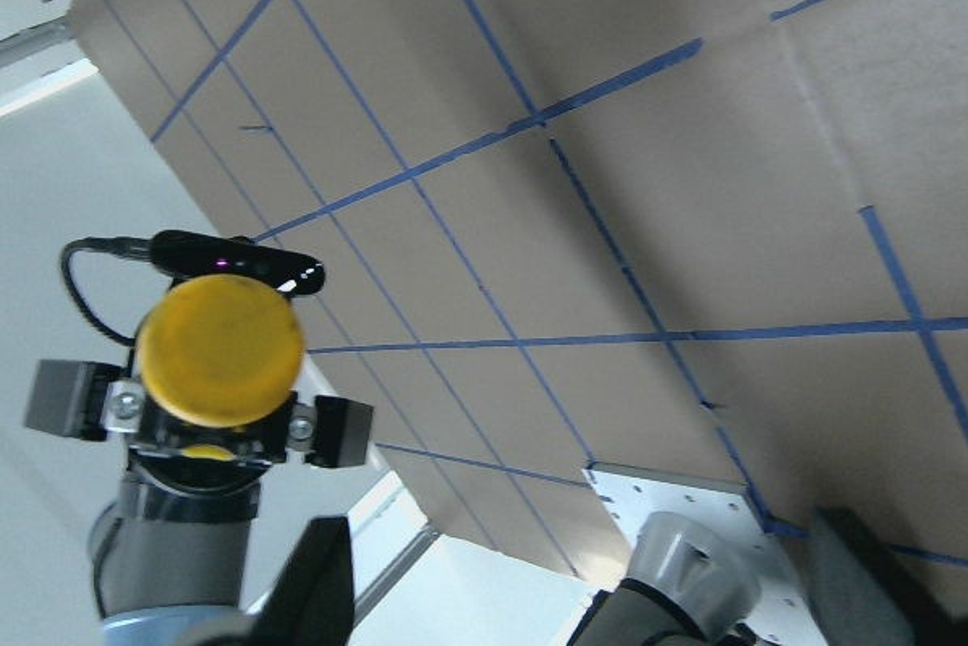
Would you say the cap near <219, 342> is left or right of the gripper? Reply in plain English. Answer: From what I can see, left.
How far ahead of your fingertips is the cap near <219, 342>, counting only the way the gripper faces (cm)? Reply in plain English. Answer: Estimated 10.3 cm.
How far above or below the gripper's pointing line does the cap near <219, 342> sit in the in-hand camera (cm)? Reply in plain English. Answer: Offset is 1.7 cm up.
